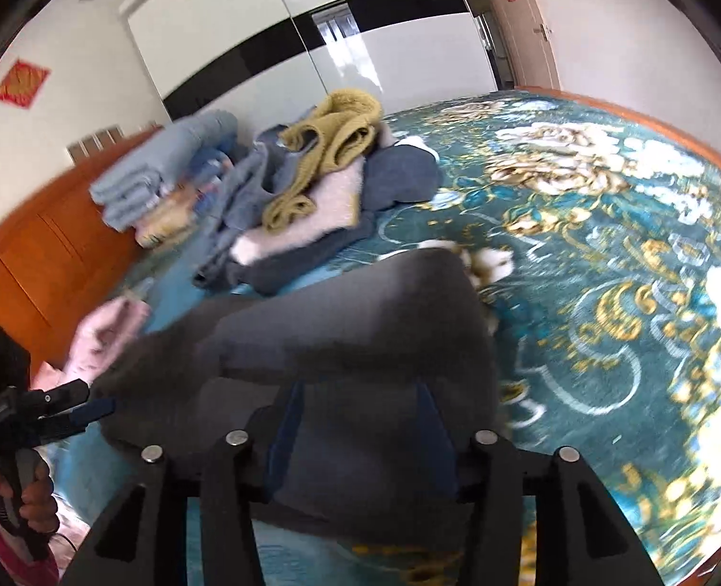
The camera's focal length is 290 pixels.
The picture puts the mustard knit near (331, 141) at a depth of 13.8 inches.
The picture puts the teal floral bedspread near (598, 275) at a depth of 7.3 inches.
The picture puts the spot at (462, 307) at a depth of 6.7 inches.
The picture puts the spot at (441, 472) at a depth of 2.7 inches.
The picture puts the spot at (551, 232) at a depth of 9.7 inches.
The picture puts the spot at (337, 73) at a depth of 54.5 inches.
Of the spot at (214, 477) and the spot at (274, 159), the lower depth value goes to the spot at (214, 477).
